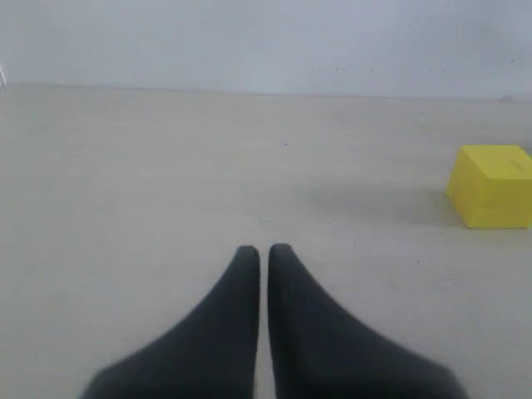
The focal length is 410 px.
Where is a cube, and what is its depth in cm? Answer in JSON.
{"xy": [488, 190], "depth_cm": 37.3}
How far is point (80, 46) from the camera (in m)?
0.63
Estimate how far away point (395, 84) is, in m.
0.65
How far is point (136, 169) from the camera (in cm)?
46.3
